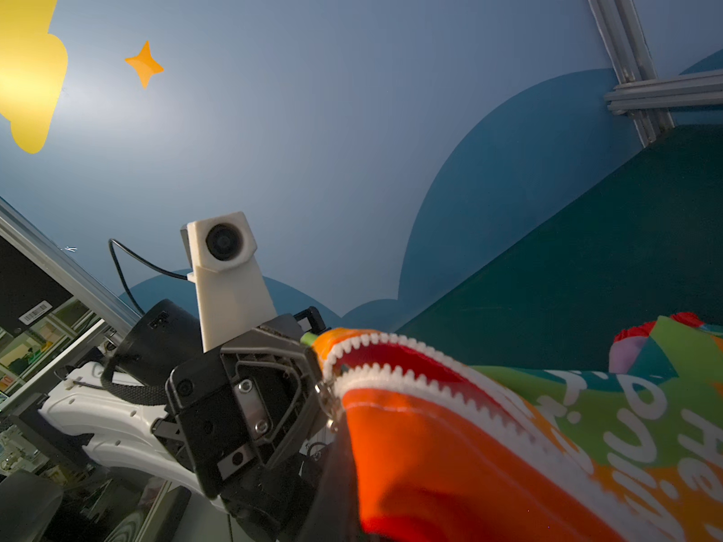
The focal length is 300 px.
Along the viewing direction, how far away is pixel (25, 190)? Approximately 54.8 cm
How far are pixel (25, 190) and pixel (171, 17) from each other? Approximately 41.1 cm
I want to know how far pixel (239, 472) is from the camera. Approximately 16.6 cm
Compared with pixel (427, 232), is pixel (709, 254) closer to the camera? Write 1 for yes and 0 for no. 1
Pixel (670, 51) is how far from pixel (709, 254)? Approximately 34.4 cm
I need to know: is pixel (670, 51) over 110 cm from the camera? Write 1 for yes and 0 for no. 0
